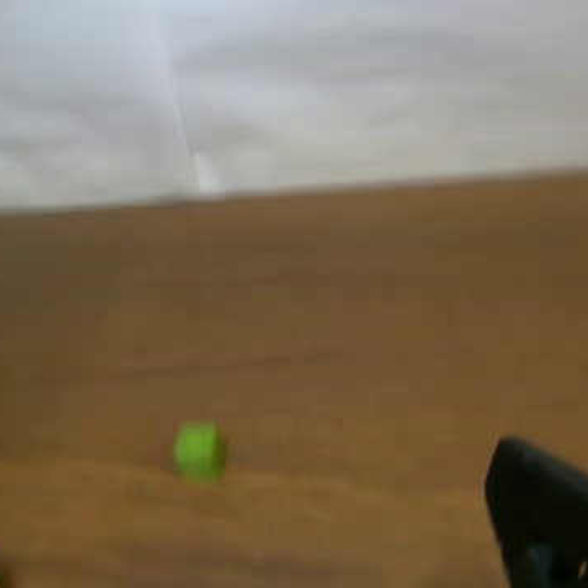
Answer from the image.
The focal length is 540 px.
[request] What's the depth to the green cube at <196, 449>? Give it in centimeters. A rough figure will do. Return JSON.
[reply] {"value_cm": 36}
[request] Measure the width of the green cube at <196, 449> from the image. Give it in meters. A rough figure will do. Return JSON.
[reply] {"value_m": 0.04}
